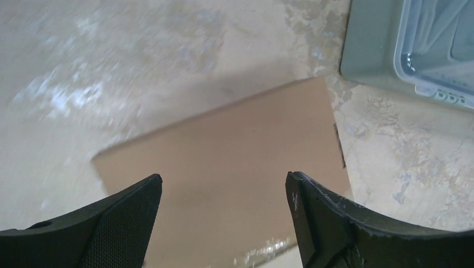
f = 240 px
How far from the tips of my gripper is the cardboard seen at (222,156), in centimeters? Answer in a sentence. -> The cardboard is located 10 cm from the end effector's fingertips.
